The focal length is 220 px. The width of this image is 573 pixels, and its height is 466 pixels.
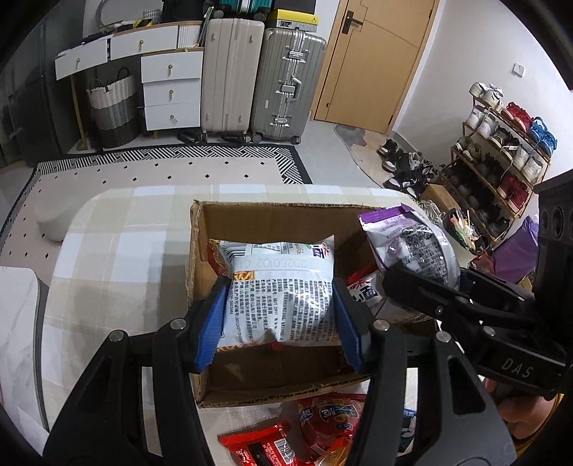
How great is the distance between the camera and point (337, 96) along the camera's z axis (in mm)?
2128

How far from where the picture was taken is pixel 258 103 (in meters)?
1.354

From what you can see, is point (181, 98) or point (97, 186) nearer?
point (97, 186)

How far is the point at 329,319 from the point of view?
10.4 centimetres

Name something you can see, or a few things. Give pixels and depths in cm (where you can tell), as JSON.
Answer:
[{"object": "open brown cardboard box", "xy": [250, 219]}, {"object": "soft checked cloth", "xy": [118, 258], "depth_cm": 26.0}, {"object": "white snack bag", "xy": [282, 287], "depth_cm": 11.2}]

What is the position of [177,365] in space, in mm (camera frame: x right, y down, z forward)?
(-33, 44, 55)

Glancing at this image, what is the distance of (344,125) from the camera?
2.365 m

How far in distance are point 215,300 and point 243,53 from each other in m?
1.468

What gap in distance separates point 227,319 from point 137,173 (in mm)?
1466

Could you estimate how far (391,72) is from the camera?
1.920 m

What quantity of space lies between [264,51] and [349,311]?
1501 mm

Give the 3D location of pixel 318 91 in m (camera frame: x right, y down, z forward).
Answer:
(0.421, -1.468, 2.057)

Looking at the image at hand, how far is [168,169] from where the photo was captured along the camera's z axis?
1266 mm

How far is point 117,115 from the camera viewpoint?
3.764ft

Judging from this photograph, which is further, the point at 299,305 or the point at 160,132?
the point at 160,132

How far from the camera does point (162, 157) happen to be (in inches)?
52.49

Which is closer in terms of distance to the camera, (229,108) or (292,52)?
(292,52)

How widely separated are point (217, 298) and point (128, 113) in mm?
1834
